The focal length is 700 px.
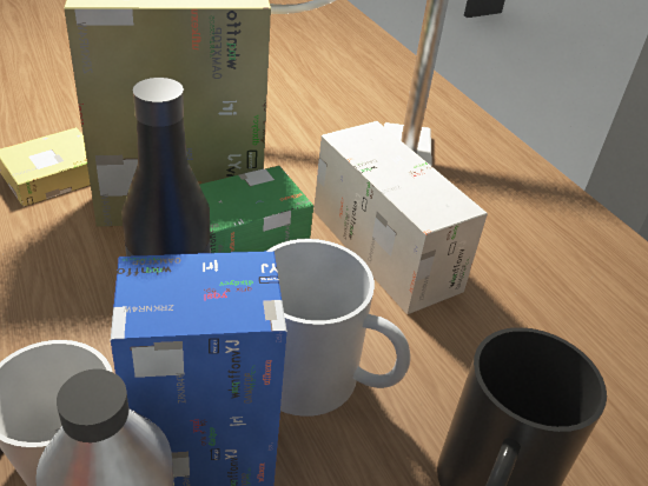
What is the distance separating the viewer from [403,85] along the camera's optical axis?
93.6cm

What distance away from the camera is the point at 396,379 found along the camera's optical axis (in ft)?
1.657

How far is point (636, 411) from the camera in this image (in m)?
0.559

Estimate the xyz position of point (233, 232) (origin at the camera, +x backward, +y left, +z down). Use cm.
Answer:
(-57.9, 7.5, -0.9)

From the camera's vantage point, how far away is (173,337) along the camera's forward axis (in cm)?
35.1

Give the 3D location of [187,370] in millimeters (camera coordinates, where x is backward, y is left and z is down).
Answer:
(-369, 72, 68)

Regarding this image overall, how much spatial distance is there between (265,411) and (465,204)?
0.271 m

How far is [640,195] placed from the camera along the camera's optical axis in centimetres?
212.0

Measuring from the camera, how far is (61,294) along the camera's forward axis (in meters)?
0.591

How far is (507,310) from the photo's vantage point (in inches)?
24.78

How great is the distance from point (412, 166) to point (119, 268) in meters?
0.318

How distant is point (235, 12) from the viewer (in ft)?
1.792
